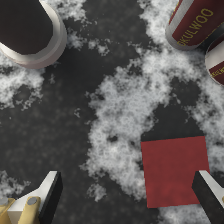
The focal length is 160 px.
The tile seen at column 172, row 170 appears at a camera distance of 0.206 meters.
The spot at pixel column 93, row 156 appears at a camera distance of 0.214 meters.
The spot at pixel column 113, row 155 appears at a camera distance of 0.214 meters.
The spot at pixel column 172, row 54 appears at a camera distance of 0.222 meters.
The spot at pixel column 135, row 121 appears at a camera distance of 0.216 meters.
The spot at pixel column 175, row 26 appears at a camera distance of 0.188 meters.
Taking depth into account, the tile seen at column 172, row 170 and the spot at pixel column 135, row 121 are 0.078 meters apart.
Seen from the camera, the spot at pixel column 105, row 88 lies at a depth of 0.221 meters.
